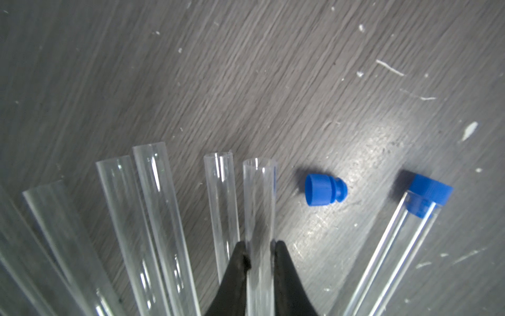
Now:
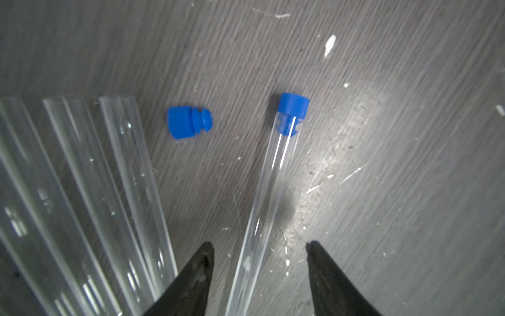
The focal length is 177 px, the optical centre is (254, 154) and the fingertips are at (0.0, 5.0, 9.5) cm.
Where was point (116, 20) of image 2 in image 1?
[267, 85]
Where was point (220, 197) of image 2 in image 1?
[329, 258]
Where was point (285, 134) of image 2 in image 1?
[419, 216]
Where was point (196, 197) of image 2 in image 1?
[305, 255]
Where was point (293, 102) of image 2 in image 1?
[434, 188]
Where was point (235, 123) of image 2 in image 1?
[359, 192]
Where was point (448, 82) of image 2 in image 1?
out of view
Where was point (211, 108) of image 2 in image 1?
[339, 175]
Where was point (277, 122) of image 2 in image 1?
[407, 200]
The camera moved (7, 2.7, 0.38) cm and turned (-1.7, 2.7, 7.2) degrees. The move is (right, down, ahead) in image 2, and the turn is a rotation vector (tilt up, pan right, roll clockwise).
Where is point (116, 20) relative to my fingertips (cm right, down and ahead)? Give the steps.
Match in image 1: (267, 85)
Lens distortion: small
Without the rotation = (267, 85) rotated by (1.7, -2.7, -7.2) degrees = (250, 78)
Parallax in x = 250 - 116 = 134 px
Pixels from centre = 250 - 254 = -4 px
Depth = (focal length * move right - pixels from centre * move ahead) / parallax = (177 * 7 - (-4) * 0.38) / 134 = (1239 - (-1.52)) / 134 = 1240.52 / 134 = 9.3 cm
Right of the camera ≈ -7.3 cm
Down from the camera ≈ -6.6 cm
Offset = (right, down, depth) - fingertips = (-7.3, -6.6, 9.3) - (0.0, 5.0, 9.5) = (-7.3, -11.6, -0.2) cm
Would closing now pinch that exact spot? no
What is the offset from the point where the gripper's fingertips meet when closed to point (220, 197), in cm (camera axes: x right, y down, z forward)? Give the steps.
Match in image 1: (329, 258)
Lens distortion: small
Without the rotation = (329, 258) rotated by (1.7, -2.7, -7.2) degrees = (330, 240)
Parallax in x = 330 - 220 = 110 px
Pixels from centre = 330 - 254 = 76 px
Depth = (focal length * move right - pixels from centre * move ahead) / parallax = (177 * 7 - 76 * 0.38) / 110 = (1239 - 28.88) / 110 = 1210.12 / 110 = 11.0 cm
Right of the camera ≈ -2.1 cm
Down from the camera ≈ 2.5 cm
Offset = (right, down, depth) - fingertips = (-2.1, 2.5, 11.0) - (0.0, 5.0, 9.5) = (-2.1, -2.5, 1.5) cm
Would closing now pinch that exact spot? no
